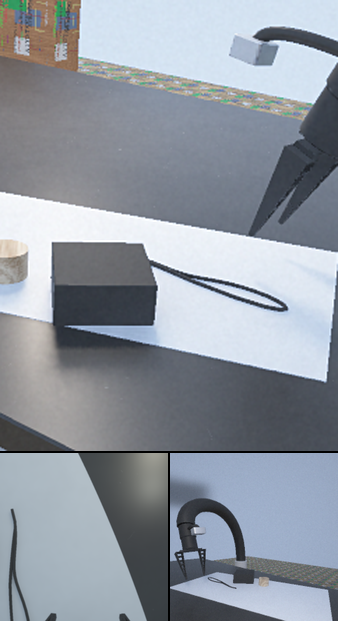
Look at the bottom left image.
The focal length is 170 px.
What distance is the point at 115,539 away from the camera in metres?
0.198

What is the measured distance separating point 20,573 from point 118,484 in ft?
0.549

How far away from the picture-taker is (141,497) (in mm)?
205

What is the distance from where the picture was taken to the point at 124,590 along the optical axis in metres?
0.188

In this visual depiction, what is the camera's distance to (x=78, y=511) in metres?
0.208

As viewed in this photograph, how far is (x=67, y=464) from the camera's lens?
0.725 ft

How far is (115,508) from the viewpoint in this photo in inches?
8.09

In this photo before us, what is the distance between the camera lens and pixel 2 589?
20.1 cm

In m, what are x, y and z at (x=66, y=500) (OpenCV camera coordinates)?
(-0.022, -0.046, 0.212)

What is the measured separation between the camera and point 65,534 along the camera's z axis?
0.205 m

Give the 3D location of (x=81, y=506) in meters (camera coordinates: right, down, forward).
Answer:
(-0.004, -0.037, 0.209)

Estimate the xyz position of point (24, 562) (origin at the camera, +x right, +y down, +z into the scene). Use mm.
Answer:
(-74, 32, 204)

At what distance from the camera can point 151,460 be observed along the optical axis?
0.696 ft
